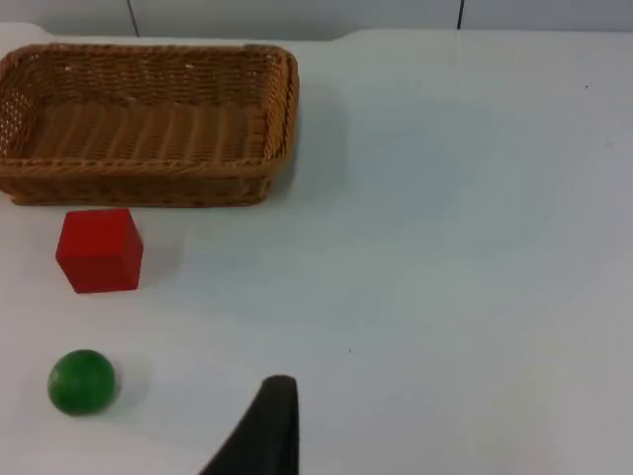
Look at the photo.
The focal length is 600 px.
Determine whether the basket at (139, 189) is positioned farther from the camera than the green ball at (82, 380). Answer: Yes.
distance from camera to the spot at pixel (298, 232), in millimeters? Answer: 536 millimeters.
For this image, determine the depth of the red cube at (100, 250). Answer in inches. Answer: 18.1 inches.
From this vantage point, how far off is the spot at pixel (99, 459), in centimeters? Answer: 40.8 centimeters.
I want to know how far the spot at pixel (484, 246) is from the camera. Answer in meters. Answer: 0.522 meters.
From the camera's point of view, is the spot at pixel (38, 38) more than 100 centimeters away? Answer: No.
